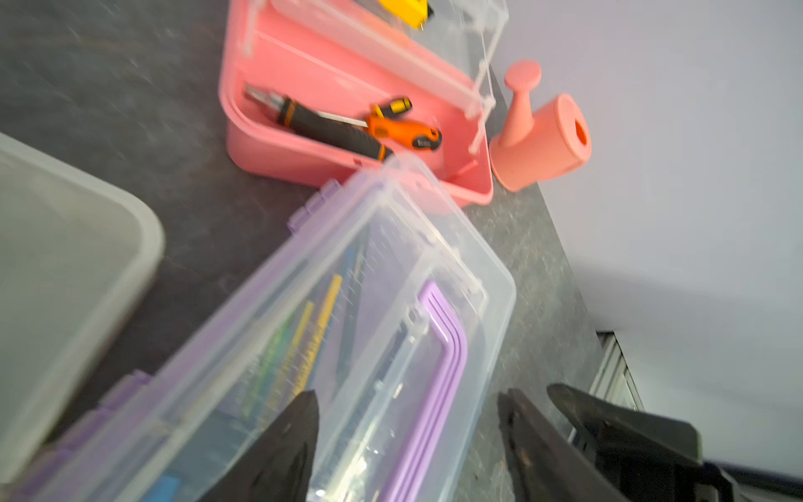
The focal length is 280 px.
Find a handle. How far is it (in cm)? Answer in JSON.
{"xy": [414, 134], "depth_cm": 33.3}
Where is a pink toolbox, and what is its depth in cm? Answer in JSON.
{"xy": [277, 56], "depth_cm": 27.8}
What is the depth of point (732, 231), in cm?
42.7
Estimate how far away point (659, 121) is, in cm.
44.1
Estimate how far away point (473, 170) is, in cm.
34.1
